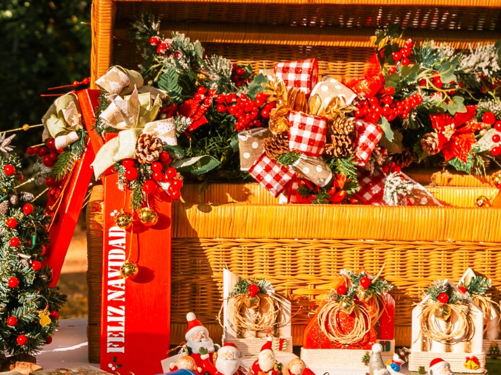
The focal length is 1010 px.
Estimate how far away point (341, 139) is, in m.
2.262
